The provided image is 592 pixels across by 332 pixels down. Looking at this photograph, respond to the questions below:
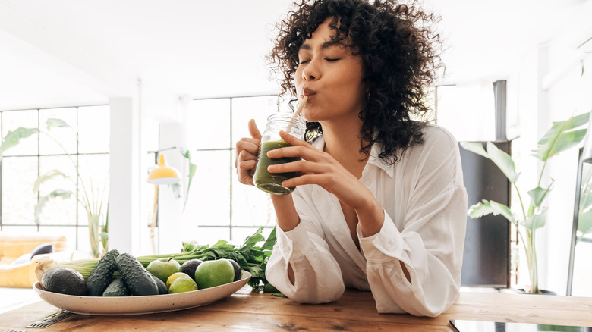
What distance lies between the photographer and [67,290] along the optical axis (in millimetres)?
911

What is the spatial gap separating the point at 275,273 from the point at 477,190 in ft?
19.0

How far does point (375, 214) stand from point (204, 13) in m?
4.42

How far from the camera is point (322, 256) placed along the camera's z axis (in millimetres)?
1096

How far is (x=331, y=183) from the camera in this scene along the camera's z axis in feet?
2.71

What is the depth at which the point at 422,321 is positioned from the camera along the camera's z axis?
931 mm

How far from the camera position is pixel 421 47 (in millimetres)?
1471

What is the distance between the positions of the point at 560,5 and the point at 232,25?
3.68 meters

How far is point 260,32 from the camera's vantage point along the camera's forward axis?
17.4 feet

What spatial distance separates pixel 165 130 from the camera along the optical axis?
8539 mm

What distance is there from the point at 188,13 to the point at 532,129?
15.7 feet

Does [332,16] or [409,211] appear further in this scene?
[332,16]

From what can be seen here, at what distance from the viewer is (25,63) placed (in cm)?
626

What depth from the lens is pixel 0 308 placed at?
498 centimetres

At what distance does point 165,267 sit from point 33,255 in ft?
21.3

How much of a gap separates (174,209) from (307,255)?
302 inches

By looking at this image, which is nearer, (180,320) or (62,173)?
(180,320)

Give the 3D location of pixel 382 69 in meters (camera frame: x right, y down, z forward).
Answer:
(0.27, -0.30, 1.30)

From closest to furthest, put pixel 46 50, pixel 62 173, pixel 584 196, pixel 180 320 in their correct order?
pixel 180 320 < pixel 584 196 < pixel 46 50 < pixel 62 173

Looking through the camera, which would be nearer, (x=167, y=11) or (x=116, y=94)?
(x=167, y=11)

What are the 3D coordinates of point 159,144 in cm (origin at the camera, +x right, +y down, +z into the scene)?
(-282, -45, 866)

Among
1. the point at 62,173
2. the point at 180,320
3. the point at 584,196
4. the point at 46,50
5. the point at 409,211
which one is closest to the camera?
the point at 180,320

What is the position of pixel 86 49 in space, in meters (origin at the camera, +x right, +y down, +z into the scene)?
(-2.70, -1.50, 5.38)
